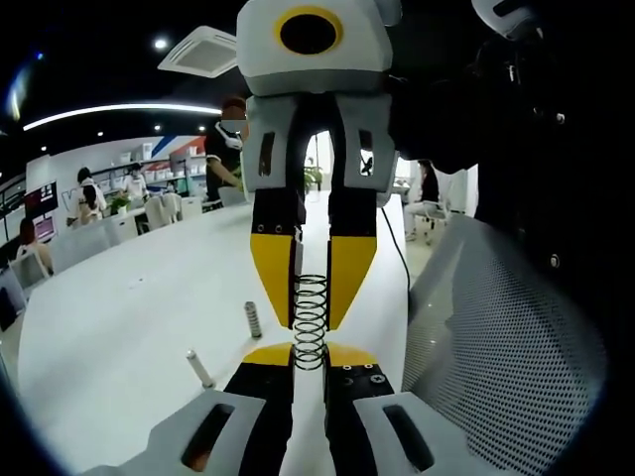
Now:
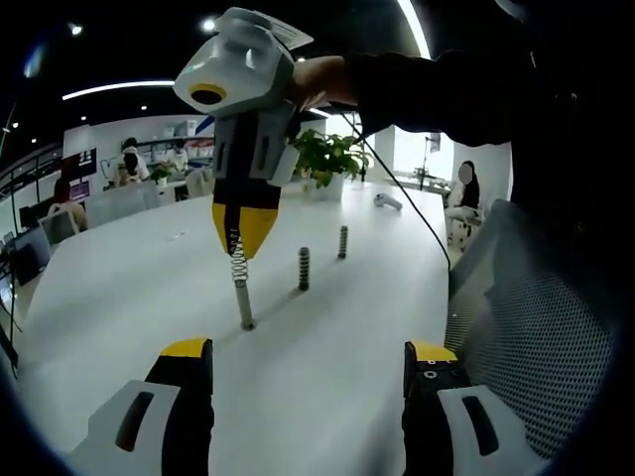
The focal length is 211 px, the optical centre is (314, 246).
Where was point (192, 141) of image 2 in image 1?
[149, 165]
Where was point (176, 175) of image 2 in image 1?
[135, 202]
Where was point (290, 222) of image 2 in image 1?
[243, 255]
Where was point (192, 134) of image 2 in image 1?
[148, 157]
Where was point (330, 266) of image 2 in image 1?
hidden
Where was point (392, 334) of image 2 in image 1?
hidden
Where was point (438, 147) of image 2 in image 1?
hidden
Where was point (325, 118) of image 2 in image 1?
hidden
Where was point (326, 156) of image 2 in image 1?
hidden
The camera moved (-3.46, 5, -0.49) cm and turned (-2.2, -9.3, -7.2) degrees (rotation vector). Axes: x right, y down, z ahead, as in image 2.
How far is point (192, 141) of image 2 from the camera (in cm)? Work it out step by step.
Same point in image 1: (149, 165)
Lens distortion: too large to triangulate
Estimated depth ≈ 413.3 cm
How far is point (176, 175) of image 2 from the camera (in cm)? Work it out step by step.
Same point in image 1: (135, 202)
Lens distortion: too large to triangulate
Estimated depth ≈ 291.8 cm
